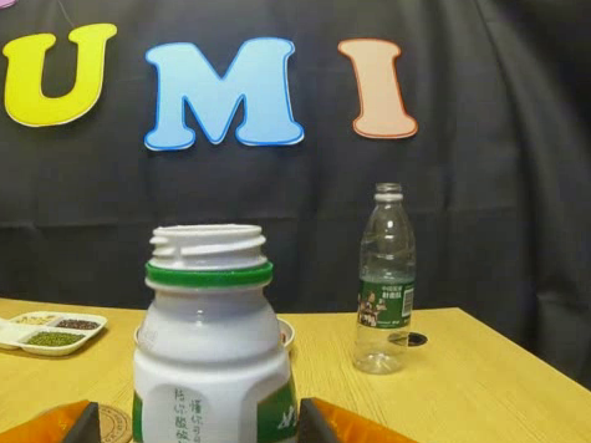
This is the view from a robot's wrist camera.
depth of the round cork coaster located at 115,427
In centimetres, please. The round cork coaster located at 115,427 sits about 27.7 cm away.
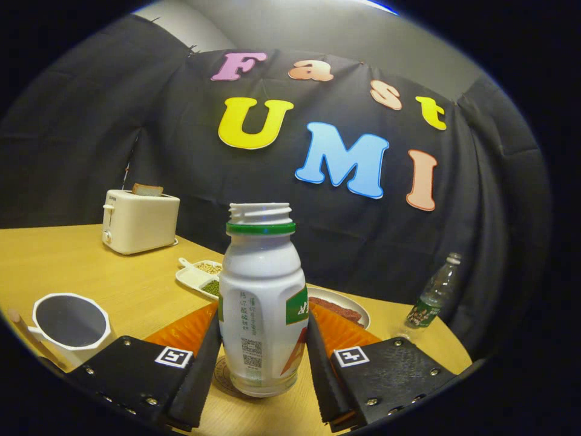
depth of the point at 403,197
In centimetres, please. The point at 403,197 sits about 70.8 cm away.
